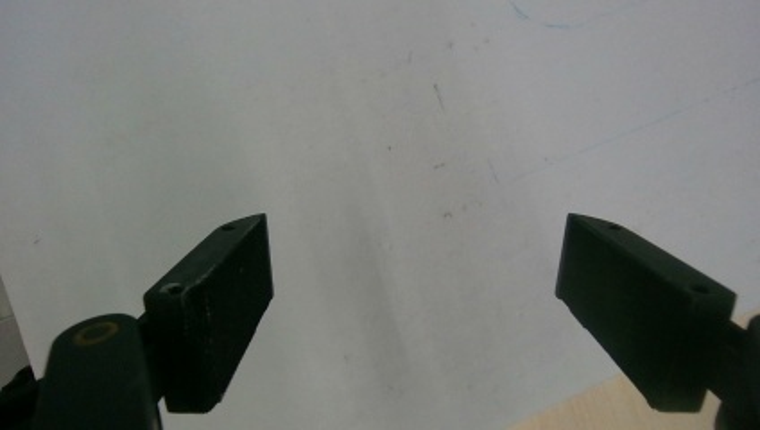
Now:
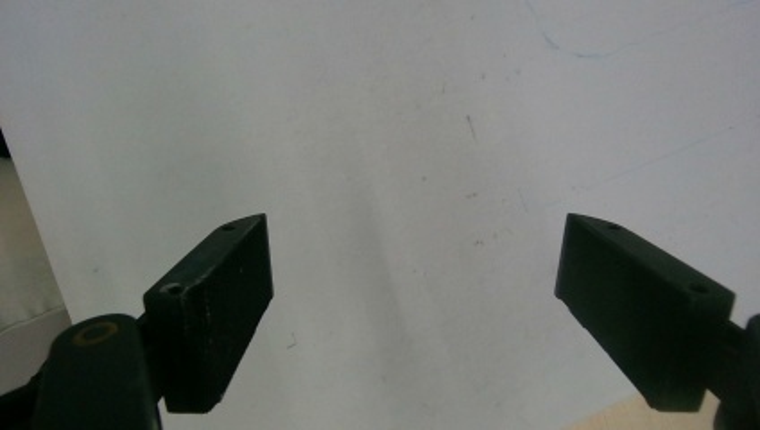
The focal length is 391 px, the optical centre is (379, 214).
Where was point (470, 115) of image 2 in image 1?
[437, 84]
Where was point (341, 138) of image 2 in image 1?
[303, 106]
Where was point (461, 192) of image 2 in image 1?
[428, 162]
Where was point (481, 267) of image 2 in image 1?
[450, 241]
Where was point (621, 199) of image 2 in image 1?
[595, 171]
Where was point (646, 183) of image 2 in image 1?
[621, 155]
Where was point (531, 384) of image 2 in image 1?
[505, 364]
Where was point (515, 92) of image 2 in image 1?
[484, 61]
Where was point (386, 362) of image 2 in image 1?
[349, 341]
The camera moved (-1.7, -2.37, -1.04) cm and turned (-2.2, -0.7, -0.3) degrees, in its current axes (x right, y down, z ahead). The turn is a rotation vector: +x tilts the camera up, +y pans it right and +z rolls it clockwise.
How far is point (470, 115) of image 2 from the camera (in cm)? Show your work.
In image 1: (437, 84)
Lens distortion: small
Without the rotation = (437, 84) rotated by (2.2, 0.7, 0.3) degrees = (443, 67)
Shift in y = 67 - 115 = -48 px
Pixels from centre = 67 - 214 = -147 px
Depth = (focal length * move down - pixels from centre * move ahead) / shift = (391 * (-2.37) - (-147) * (-1.04)) / (-48) = (-926.67 - 152.88) / (-48) = -1079.55 / (-48) = 22.5 cm
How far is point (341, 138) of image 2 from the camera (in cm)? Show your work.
In image 1: (303, 106)
Lens distortion: small
Without the rotation = (303, 106) rotated by (2.2, 0.7, 0.3) degrees = (308, 90)
Shift in y = 90 - 138 = -48 px
Pixels from centre = 90 - 214 = -124 px
Depth = (focal length * move down - pixels from centre * move ahead) / shift = (391 * (-2.37) - (-124) * (-1.04)) / (-48) = (-926.67 - 128.96) / (-48) = -1055.63 / (-48) = 22.0 cm
